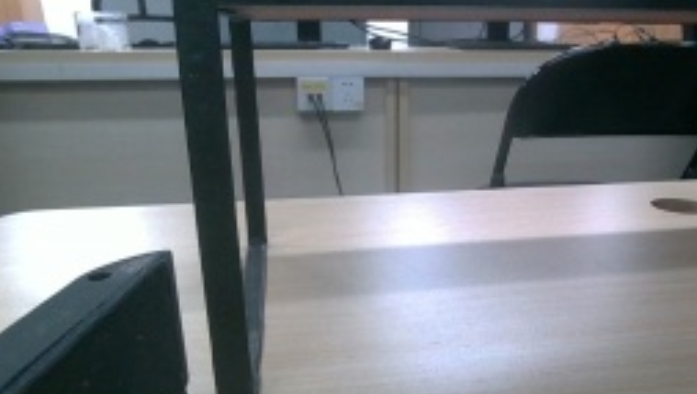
Input: How far is the spot at pixel (287,31) away from the spot at pixel (128,152) (cm)?
Output: Around 72.8 cm.
Input: How far is the spot at pixel (538,312) away from the spot at pixel (681,59) (cm)?
Output: Around 94.6 cm.
Input: How far is the spot at pixel (659,108) away from the spot at pixel (309,252) (cm)?
Output: Around 96.9 cm.
Input: Range to the spot at pixel (309,252) (cm)?
Output: Estimated at 44.6 cm.
